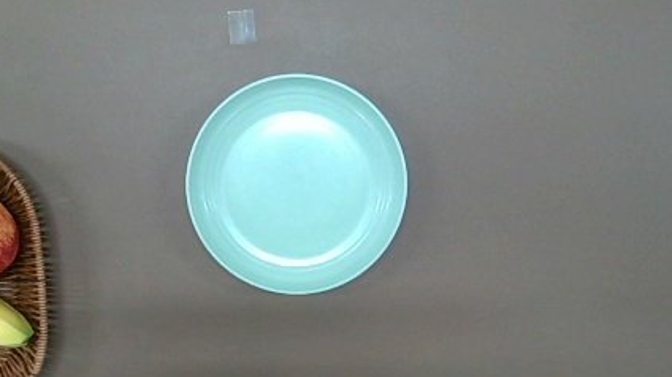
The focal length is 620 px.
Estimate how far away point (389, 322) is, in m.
0.58
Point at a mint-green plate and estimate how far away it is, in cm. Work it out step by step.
Position in the image: (297, 178)
Edges: (187, 184), (406, 184)
Size in the image = 406 - 187 = 219 px
True size ≈ 19.6 cm
Depth = focal length · true size / size in the image = 620 · 19.6 / 219 = 55.5 cm
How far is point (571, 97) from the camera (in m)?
0.56
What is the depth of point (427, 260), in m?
0.58
